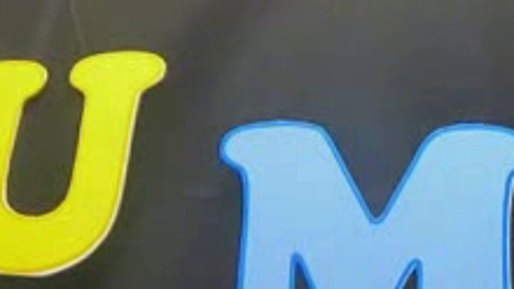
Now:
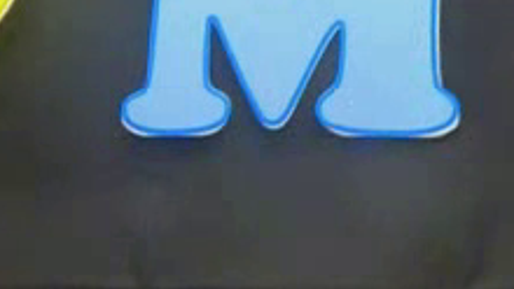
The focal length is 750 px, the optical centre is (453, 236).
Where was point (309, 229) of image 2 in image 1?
out of view
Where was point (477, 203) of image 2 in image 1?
out of view
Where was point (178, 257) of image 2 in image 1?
out of view
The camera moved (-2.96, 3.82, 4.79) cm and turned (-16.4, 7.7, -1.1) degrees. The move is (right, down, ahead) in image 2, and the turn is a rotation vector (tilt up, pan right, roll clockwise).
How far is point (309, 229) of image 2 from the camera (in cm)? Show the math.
In image 1: out of view, so can't triangulate
Depth by eye ≈ 72.1 cm
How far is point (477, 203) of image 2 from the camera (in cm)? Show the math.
In image 1: out of view, so can't triangulate
Depth by eye ≈ 73.7 cm
